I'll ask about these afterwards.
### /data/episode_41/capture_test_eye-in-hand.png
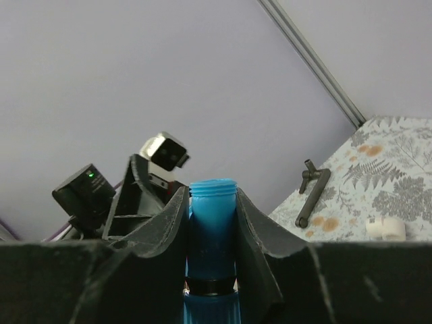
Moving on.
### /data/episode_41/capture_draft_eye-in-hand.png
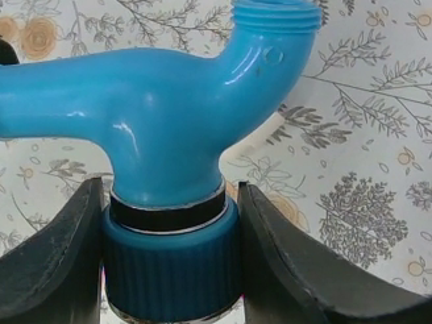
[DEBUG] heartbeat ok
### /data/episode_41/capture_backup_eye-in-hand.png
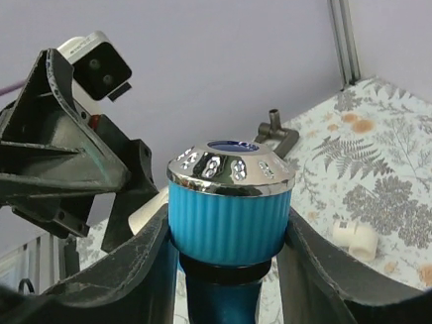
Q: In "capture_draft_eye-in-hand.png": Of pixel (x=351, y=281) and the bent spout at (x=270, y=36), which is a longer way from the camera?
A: the bent spout at (x=270, y=36)
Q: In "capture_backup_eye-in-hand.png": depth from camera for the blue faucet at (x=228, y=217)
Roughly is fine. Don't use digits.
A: four inches
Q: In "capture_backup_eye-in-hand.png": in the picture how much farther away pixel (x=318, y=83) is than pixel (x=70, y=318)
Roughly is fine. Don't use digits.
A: thirty-three inches
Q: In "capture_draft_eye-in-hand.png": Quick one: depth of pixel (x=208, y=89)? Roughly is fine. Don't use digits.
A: five inches
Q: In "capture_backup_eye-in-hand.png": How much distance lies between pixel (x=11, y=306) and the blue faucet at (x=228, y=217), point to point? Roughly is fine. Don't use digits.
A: three inches
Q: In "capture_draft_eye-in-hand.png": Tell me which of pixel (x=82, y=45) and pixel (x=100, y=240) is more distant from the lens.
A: pixel (x=82, y=45)
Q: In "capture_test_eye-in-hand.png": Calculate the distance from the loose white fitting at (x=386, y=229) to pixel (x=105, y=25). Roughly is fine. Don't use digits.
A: thirty-one inches
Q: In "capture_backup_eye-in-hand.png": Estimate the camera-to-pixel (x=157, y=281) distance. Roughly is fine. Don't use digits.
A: four inches
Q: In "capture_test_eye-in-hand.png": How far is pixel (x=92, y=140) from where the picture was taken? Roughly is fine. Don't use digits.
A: twenty-nine inches
